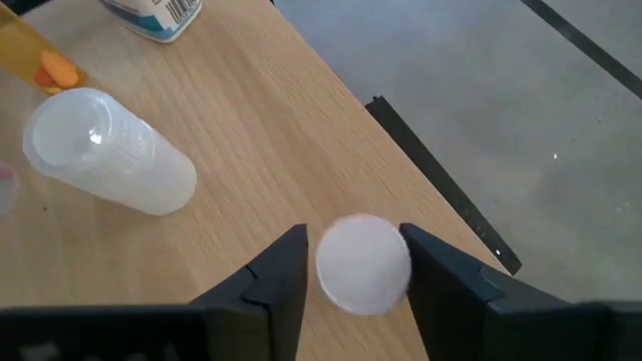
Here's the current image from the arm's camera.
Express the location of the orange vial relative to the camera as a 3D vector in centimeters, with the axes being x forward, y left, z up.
(15.7, 13.9, 6.1)
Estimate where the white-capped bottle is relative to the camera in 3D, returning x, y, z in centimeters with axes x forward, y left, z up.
(8.5, -0.9, -2.1)
